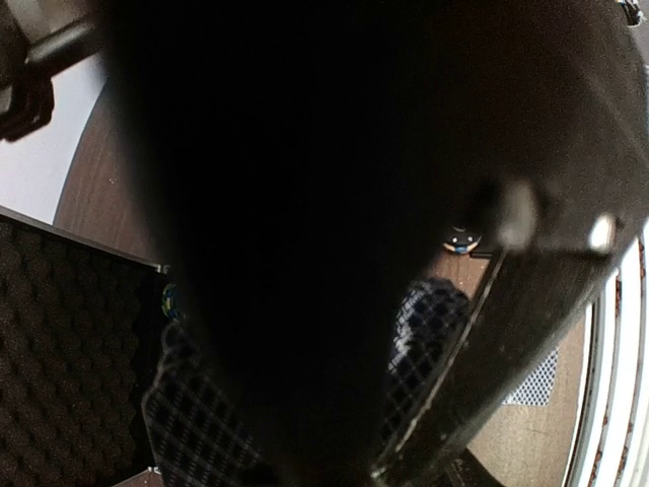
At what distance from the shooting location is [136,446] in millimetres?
250

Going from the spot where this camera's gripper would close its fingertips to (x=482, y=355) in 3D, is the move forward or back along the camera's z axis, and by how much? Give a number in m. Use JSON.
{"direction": "back", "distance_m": 0.049}

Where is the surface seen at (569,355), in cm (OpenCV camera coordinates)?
(19.3, 8.4, 22.6)

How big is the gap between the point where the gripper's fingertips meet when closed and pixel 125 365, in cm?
25.1

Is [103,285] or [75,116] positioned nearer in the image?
[103,285]

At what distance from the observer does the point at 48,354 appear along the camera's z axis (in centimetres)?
17.2

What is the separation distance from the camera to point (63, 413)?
17.7 centimetres

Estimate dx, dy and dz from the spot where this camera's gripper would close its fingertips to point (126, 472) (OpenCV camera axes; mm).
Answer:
(-189, 146, 131)

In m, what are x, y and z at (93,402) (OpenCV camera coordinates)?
(-0.195, 0.121, 0.211)

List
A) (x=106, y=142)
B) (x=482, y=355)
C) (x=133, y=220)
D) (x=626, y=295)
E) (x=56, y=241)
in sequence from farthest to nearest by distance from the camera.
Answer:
(x=106, y=142) > (x=133, y=220) > (x=626, y=295) > (x=56, y=241) > (x=482, y=355)

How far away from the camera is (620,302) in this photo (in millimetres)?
222

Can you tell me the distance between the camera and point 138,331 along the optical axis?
27.4 cm

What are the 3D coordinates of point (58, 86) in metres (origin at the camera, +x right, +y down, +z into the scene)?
(-0.464, -0.280, 0.396)

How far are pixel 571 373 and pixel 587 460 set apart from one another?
8.3 cm

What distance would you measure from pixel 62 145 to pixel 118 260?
1.265 feet

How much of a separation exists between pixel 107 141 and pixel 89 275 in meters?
0.32

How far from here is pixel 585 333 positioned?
0.741ft

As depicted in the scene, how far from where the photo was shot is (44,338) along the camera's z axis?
0.556 ft

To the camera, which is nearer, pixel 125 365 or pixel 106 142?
pixel 125 365

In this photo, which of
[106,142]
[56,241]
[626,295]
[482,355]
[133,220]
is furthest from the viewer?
[106,142]

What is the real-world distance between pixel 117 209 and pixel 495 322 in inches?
18.02

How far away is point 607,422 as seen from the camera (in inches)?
7.93

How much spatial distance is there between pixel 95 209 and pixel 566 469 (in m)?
0.61

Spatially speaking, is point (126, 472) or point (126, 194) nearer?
point (126, 472)

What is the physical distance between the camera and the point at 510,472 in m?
0.21

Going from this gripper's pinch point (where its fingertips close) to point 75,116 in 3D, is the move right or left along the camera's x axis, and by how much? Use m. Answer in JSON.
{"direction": "left", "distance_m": 0.453}

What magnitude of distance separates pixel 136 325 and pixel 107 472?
14.0cm
